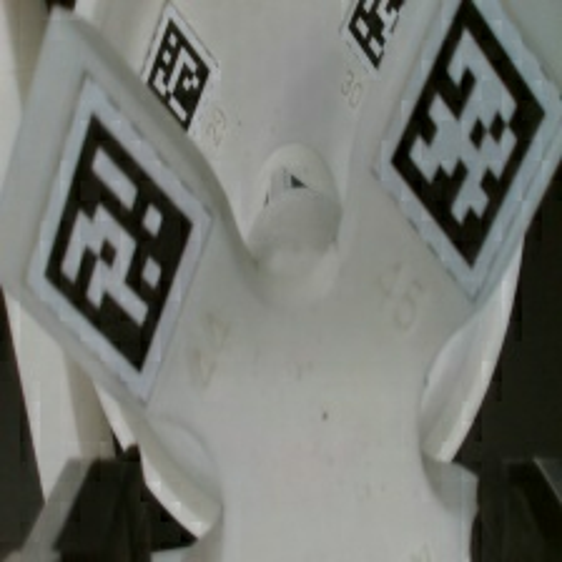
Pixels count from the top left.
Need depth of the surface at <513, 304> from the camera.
I'd estimate 203 mm.

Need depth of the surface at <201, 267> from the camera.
I'd estimate 75 mm.

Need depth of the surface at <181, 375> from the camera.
I'd estimate 77 mm.

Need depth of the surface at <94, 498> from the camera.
I'd estimate 71 mm.

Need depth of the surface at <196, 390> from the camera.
I'd estimate 78 mm.

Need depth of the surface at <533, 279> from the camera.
I'd estimate 200 mm.

